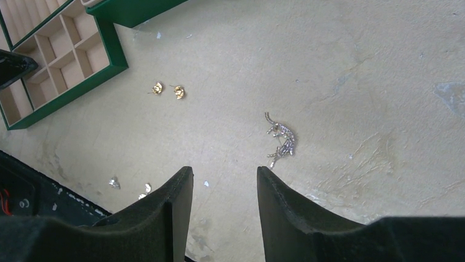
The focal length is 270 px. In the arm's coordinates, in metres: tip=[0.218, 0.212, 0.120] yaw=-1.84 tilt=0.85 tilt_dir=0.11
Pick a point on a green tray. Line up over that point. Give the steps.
Green tray: pixel (70, 97)
Going straight down, the gripper lands at: (270, 146)
Offset right in the image ~ -0.253 m
Offset up in the image ~ 0.052 m
Image right, in the arm's axes = (cos(yaw), sin(yaw)) = (cos(-1.84), sin(-1.84)) = (-0.266, -0.964)
Image up, in the arm's axes = (-sin(yaw), cos(yaw)) = (0.964, -0.266)
Move = offset right * image right + offset up * image up = -0.253 * (-0.266, -0.964) + 0.052 * (0.964, -0.266) = (0.117, 0.230) m
Goal = tip + move = (0.218, 0.212) + (0.117, 0.230) = (0.335, 0.442) m
Distance to move = sqrt(0.117**2 + 0.230**2) = 0.258 m
Already lined up (within 0.02 m)? 0.258 >= 0.02, so no
